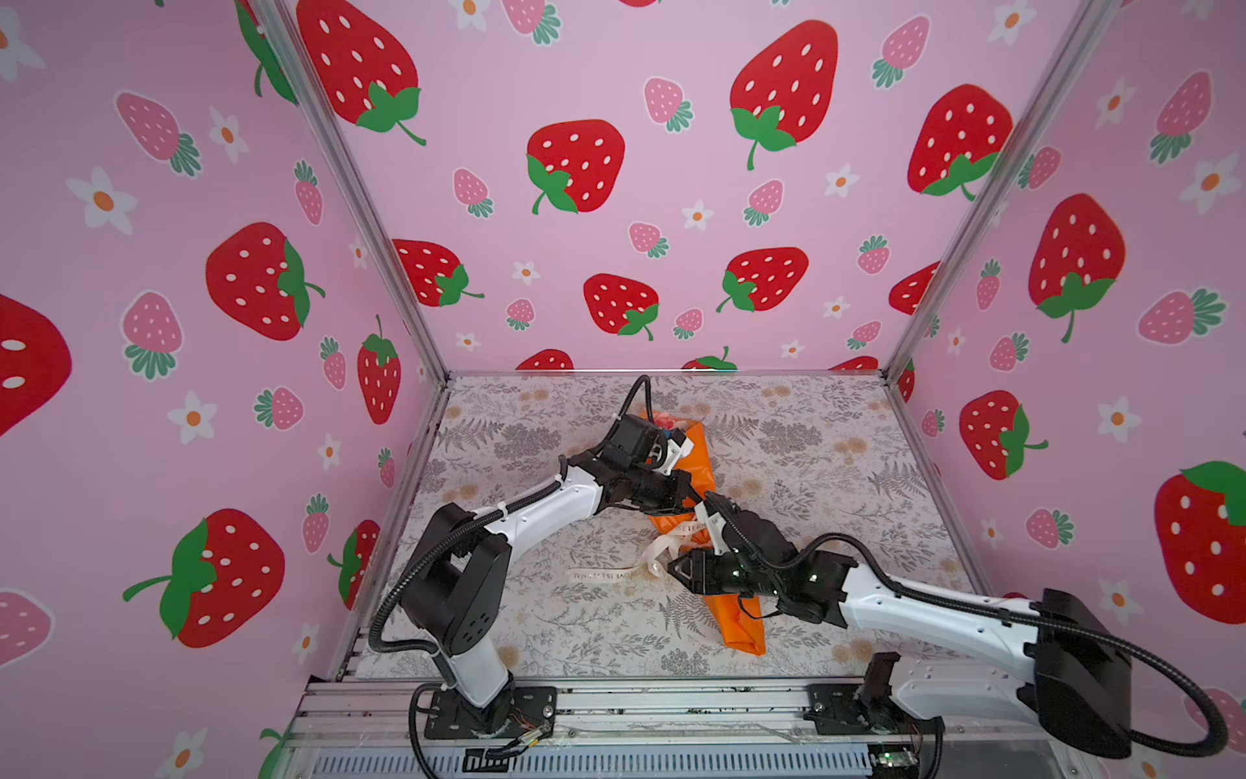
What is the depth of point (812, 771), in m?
0.710
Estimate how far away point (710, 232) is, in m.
0.984
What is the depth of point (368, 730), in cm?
73.6
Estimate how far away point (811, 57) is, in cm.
75.7
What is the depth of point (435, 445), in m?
1.093
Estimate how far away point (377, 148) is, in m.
0.844
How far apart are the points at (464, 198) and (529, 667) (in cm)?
87.6
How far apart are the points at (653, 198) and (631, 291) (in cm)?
21.5
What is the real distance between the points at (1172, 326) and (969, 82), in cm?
49.6
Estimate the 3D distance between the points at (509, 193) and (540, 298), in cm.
24.4
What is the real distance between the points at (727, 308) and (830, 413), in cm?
36.1
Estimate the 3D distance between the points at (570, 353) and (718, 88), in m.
0.669
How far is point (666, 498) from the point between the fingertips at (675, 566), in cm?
12.1
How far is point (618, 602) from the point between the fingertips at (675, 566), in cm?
16.2
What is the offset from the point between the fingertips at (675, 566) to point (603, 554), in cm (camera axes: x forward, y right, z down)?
13.7, -13.1, 2.0
